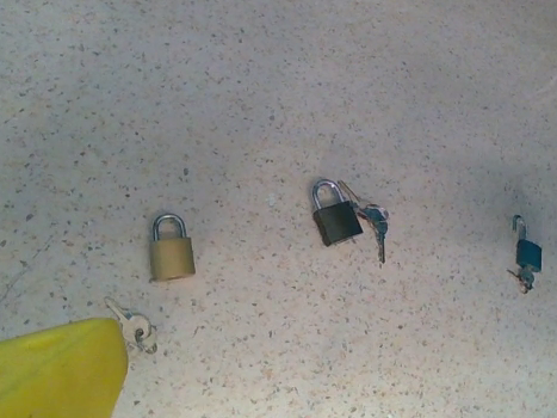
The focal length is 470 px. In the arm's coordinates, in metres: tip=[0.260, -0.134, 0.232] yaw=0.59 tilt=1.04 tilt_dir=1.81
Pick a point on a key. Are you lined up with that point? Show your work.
Key: at (137, 329)
Spot straight below the gripper: (163, 389)
Offset right in the picture ≈ -0.020 m
Offset up in the picture ≈ 0.031 m
Picture right, in the arm's axes = (cos(yaw), sin(yaw)) = (cos(0.59), sin(0.59)) = (0.831, 0.556)
Picture up, in the arm's axes = (-sin(yaw), cos(yaw)) = (-0.556, 0.831)
Move = offset right × picture right + offset up × picture up = -0.020 × (0.831, 0.556) + 0.031 × (-0.556, 0.831) = (-0.034, 0.015) m
New position = tip + move = (0.260, -0.134) + (-0.034, 0.015) = (0.226, -0.119) m
Distance to move = √((-0.034)² + 0.015²) = 0.037 m
Lined up (within 0.02 m)? 0.037 ≥ 0.02, so no
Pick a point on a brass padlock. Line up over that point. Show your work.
Brass padlock: at (172, 259)
Spot straight below the gripper: (163, 389)
Offset right in the picture ≈ -0.009 m
Offset up in the picture ≈ 0.072 m
Picture right, in the arm's axes = (cos(yaw), sin(yaw)) = (cos(0.59), sin(0.59)) = (0.831, 0.556)
Picture up, in the arm's axes = (-sin(yaw), cos(yaw)) = (-0.556, 0.831)
Move = offset right × picture right + offset up × picture up = -0.009 × (0.831, 0.556) + 0.072 × (-0.556, 0.831) = (-0.048, 0.055) m
New position = tip + move = (0.260, -0.134) + (-0.048, 0.055) = (0.212, -0.079) m
Distance to move = √((-0.048)² + 0.055²) = 0.073 m
Lined up before the move (within 0.02 m)? 0.073 ≥ 0.02, so no
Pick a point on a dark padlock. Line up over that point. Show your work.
Dark padlock: at (336, 219)
Spot straight below the gripper: (163, 389)
Offset right in the picture ≈ 0.102 m
Offset up in the picture ≈ 0.120 m
Picture right, in the arm's axes = (cos(yaw), sin(yaw)) = (cos(0.59), sin(0.59)) = (0.831, 0.556)
Picture up, in the arm's axes = (-sin(yaw), cos(yaw)) = (-0.556, 0.831)
Move = offset right × picture right + offset up × picture up = 0.102 × (0.831, 0.556) + 0.120 × (-0.556, 0.831) = (0.018, 0.156) m
New position = tip + move = (0.260, -0.134) + (0.018, 0.156) = (0.278, 0.022) m
Distance to move = √(0.018² + 0.156²) = 0.157 m
Lined up before the move (within 0.02 m)? 0.157 ≥ 0.02, so no
